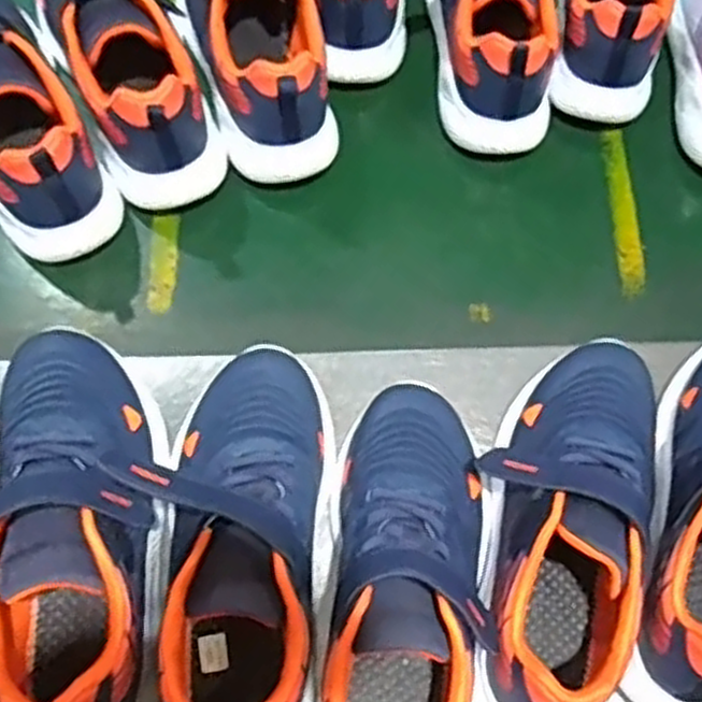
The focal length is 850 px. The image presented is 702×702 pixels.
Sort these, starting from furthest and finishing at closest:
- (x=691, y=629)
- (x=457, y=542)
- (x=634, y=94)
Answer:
(x=634, y=94) > (x=457, y=542) > (x=691, y=629)

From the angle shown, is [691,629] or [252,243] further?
[252,243]

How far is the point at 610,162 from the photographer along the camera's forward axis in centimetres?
68.3

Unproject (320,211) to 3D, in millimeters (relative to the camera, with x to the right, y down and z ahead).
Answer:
(-23, -108, 673)

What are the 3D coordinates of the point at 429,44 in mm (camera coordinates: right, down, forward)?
(67, -256, 728)

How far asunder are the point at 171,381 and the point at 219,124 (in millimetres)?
218

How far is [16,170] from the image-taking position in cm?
55.7

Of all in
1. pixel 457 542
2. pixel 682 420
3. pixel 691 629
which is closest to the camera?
pixel 691 629

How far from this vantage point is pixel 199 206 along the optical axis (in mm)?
658

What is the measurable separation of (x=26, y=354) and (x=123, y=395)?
0.198 ft

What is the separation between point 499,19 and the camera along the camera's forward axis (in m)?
0.647

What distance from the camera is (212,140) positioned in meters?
0.662

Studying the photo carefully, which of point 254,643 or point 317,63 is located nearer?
point 254,643

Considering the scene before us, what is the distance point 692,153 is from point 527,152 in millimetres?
135

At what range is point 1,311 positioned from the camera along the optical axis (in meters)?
0.631

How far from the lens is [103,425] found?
50.4 centimetres

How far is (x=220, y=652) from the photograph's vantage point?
1.571ft

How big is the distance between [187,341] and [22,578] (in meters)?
0.219

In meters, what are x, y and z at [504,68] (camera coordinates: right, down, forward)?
(0.109, -0.199, 0.607)

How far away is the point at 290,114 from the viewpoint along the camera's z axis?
1.977 ft

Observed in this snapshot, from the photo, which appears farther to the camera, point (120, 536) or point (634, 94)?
point (634, 94)

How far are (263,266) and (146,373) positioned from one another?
13.1cm

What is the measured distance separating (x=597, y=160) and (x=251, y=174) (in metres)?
0.276
